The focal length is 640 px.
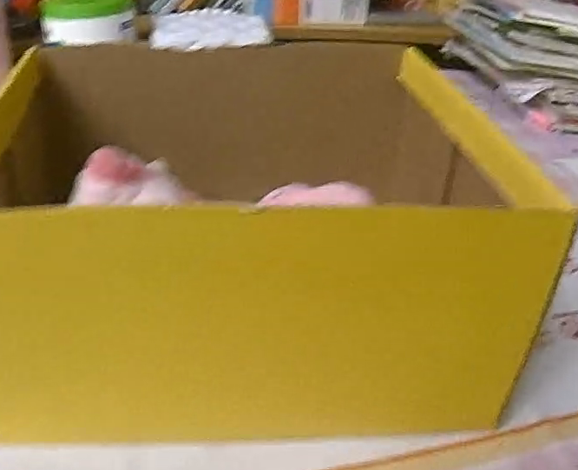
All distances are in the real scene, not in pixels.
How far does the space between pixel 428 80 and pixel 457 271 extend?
0.174 meters

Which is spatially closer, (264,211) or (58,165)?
(264,211)

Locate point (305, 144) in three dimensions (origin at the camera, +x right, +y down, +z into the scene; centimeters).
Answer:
(1.2, -6.0, 42.9)

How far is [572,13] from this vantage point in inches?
26.78

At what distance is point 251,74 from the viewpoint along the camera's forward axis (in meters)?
0.399

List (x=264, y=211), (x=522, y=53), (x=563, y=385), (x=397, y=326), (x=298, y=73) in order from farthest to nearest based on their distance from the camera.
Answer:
(x=522, y=53)
(x=298, y=73)
(x=563, y=385)
(x=397, y=326)
(x=264, y=211)

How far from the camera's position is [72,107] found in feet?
1.280

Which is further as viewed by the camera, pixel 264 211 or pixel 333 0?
pixel 333 0

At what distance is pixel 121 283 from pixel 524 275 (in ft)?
0.495

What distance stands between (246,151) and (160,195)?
0.123 metres

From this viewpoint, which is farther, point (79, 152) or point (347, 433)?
point (79, 152)

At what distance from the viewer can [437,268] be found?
23.2 cm

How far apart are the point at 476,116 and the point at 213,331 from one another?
170 mm

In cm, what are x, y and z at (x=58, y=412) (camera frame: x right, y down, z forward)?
(-9.4, 7.2, 24.8)

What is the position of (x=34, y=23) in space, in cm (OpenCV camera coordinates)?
(-28.9, -26.5, 70.8)

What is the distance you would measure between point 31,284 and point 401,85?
28.5 cm

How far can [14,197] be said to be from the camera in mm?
306

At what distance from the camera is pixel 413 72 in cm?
39.2

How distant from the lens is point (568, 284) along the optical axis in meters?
0.409

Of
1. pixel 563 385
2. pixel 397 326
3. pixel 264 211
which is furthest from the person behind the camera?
pixel 563 385

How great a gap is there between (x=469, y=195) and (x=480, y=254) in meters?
0.096

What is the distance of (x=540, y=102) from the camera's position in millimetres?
662

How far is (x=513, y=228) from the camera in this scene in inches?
8.94
